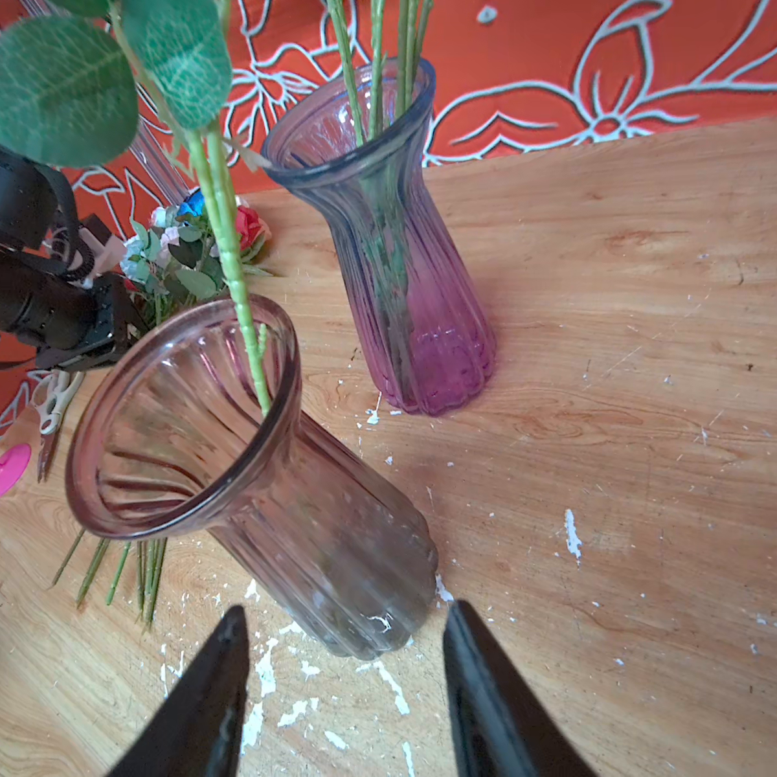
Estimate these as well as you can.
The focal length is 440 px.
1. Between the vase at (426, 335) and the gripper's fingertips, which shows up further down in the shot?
the gripper's fingertips
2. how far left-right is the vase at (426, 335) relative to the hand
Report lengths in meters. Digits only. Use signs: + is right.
+0.052
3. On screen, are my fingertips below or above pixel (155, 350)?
below
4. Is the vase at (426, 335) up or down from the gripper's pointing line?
down
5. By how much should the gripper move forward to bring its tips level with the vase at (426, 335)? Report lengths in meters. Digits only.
0.230
